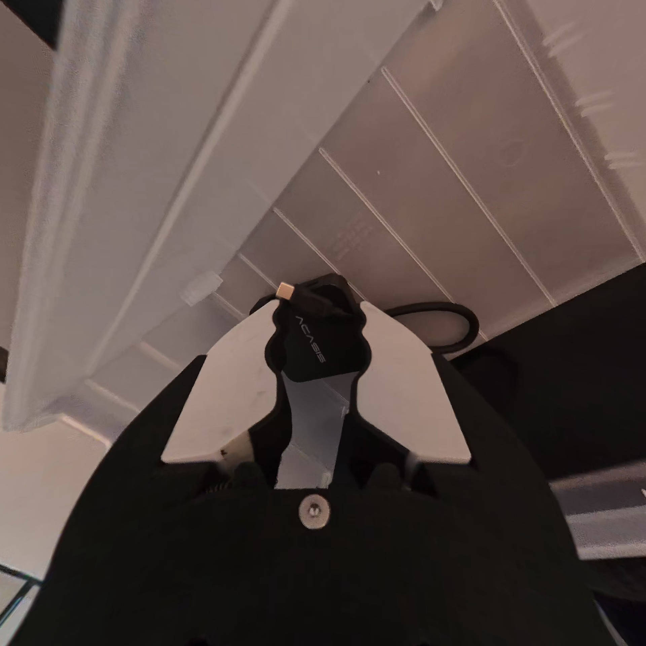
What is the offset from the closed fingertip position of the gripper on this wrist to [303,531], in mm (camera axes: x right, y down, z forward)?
(-3, 46, -96)

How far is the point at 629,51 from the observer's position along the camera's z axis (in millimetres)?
88

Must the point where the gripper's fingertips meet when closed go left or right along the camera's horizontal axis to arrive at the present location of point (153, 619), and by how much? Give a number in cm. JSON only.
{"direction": "left", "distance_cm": 2.4}

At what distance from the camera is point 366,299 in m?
0.154

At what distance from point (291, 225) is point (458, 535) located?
0.436 ft

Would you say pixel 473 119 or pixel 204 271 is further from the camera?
pixel 204 271

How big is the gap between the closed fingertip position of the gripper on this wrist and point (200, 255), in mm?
62

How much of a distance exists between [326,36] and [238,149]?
0.119ft

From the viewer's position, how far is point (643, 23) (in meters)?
0.084

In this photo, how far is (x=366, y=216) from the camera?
13.0 centimetres

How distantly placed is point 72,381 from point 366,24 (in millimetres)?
160

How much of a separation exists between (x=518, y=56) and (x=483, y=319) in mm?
106

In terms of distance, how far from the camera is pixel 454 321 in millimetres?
149

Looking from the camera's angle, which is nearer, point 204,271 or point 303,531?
point 303,531

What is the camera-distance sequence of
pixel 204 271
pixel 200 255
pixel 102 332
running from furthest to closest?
pixel 204 271
pixel 200 255
pixel 102 332

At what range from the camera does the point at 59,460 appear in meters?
1.761

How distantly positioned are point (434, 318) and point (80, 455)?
256.3 cm

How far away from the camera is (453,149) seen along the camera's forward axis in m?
0.110

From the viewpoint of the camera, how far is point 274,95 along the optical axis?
64 mm

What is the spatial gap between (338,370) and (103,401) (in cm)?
11.5

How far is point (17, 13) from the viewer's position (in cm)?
11.3

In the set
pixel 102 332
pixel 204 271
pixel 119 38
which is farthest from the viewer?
pixel 204 271

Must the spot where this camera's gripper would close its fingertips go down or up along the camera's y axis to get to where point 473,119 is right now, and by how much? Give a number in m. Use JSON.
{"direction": "up", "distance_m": 0.068}

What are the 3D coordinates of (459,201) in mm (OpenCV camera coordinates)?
(60, -53, 119)

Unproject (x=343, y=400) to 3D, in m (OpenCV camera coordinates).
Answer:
(0.015, 0.058, 0.203)

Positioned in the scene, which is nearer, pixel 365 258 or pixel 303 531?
pixel 303 531

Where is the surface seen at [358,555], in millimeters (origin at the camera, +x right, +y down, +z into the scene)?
(6, 38, 45)
